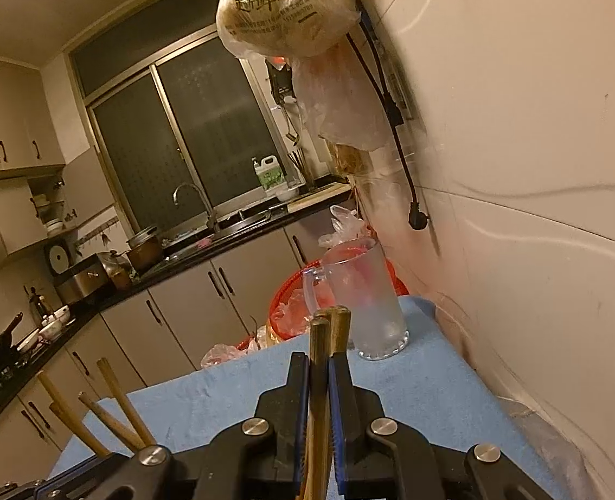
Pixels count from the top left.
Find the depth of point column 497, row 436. about 0.235 m
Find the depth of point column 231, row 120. about 1.959 m
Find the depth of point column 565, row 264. about 0.257 m
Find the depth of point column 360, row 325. about 0.425 m
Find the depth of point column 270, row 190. about 1.969 m
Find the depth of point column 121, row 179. about 1.968 m
